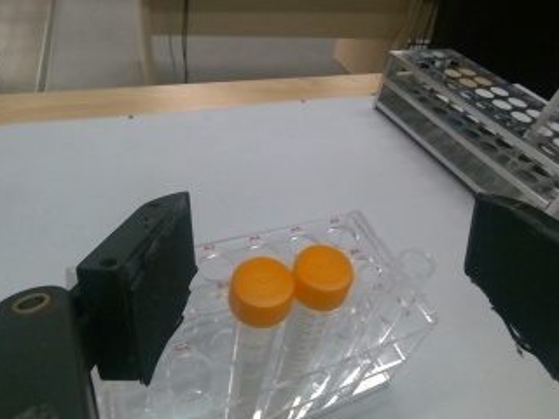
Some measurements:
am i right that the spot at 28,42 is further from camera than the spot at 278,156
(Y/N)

Y

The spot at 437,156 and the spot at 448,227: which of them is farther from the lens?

the spot at 437,156

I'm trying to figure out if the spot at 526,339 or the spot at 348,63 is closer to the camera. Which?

the spot at 526,339

